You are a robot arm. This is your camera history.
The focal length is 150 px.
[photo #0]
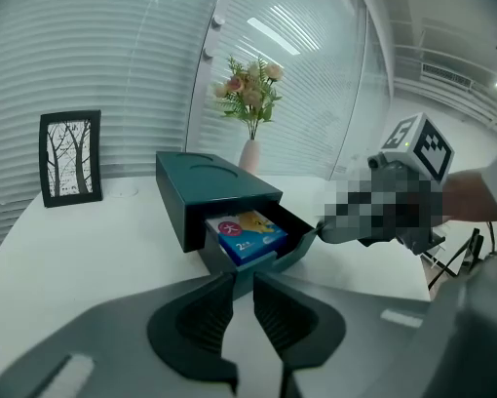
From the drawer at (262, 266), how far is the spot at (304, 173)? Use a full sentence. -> Measured point to point, the drawer at (262, 266) and the spot at (304, 173) are 79.0 centimetres apart.
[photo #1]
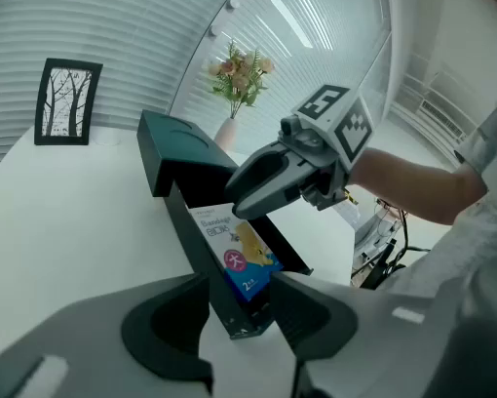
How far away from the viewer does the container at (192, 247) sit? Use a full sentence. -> The distance from the camera to the container at (192, 247) is 14.9 centimetres.
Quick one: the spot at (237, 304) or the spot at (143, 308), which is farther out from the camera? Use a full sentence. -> Of the spot at (143, 308) and the spot at (237, 304), the camera is farther from the spot at (237, 304).
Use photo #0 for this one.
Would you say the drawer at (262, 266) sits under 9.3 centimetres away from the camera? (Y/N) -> N
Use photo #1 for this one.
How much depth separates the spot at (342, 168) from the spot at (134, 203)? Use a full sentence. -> The spot at (134, 203) sits deeper in the scene than the spot at (342, 168), by 2.3 centimetres.
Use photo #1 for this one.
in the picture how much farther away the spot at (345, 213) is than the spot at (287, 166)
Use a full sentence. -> The extra depth of the spot at (345, 213) over the spot at (287, 166) is 144.1 centimetres.
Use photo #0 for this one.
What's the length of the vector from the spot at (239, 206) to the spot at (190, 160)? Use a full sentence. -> The segment joining the spot at (239, 206) and the spot at (190, 160) has a length of 16.3 centimetres.
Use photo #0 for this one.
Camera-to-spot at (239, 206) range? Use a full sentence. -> The spot at (239, 206) has a depth from the camera of 18.0 centimetres.
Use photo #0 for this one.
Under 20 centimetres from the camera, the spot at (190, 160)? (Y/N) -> N
